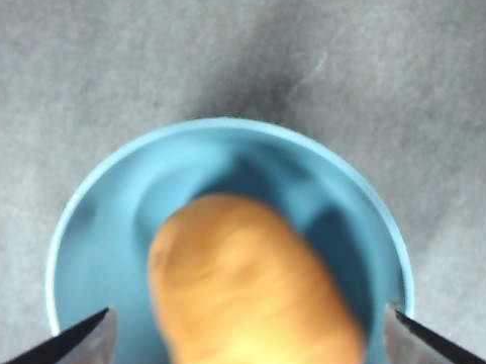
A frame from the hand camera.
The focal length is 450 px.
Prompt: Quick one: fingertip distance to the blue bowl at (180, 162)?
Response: My estimate: 6.8 centimeters.

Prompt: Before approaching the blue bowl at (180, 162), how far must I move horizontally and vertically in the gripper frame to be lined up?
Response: The gripper should go 2.8 centimeters to the left and 3.5 centimeters up.

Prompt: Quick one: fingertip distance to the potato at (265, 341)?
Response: My estimate: 2.1 centimeters.

